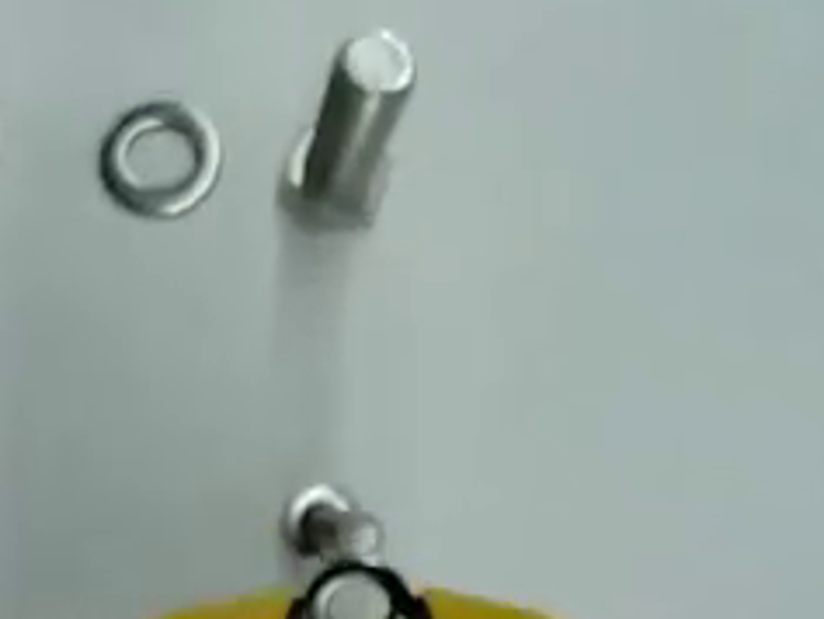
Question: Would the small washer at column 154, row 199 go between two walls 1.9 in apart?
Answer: Yes.

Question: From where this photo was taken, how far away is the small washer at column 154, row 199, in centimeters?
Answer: 20.5

